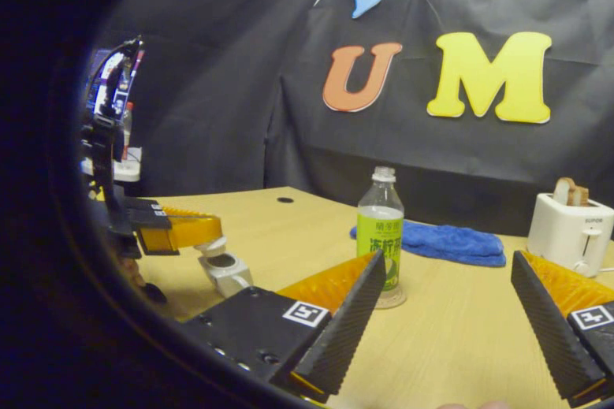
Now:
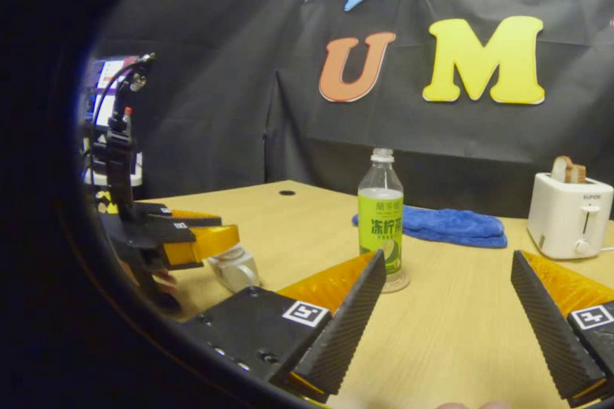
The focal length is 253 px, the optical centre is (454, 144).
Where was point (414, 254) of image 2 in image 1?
[412, 270]
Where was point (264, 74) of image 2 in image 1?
[269, 78]
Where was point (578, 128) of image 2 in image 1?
[582, 148]
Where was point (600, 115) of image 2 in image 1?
[605, 136]
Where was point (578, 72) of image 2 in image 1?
[585, 92]
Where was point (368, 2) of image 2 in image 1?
[376, 11]
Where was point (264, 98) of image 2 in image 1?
[267, 102]
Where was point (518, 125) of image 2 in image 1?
[522, 144]
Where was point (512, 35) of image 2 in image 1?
[520, 52]
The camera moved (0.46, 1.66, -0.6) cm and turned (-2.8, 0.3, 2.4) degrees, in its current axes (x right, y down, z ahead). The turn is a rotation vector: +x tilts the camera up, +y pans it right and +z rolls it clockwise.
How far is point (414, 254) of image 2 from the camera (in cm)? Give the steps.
Match in image 1: (412, 270)
Lens distortion: too large to triangulate
Estimated depth ≈ 42.4 cm
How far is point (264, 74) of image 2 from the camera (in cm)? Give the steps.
Match in image 1: (269, 78)
Lens distortion: too large to triangulate
Estimated depth ≈ 95.6 cm
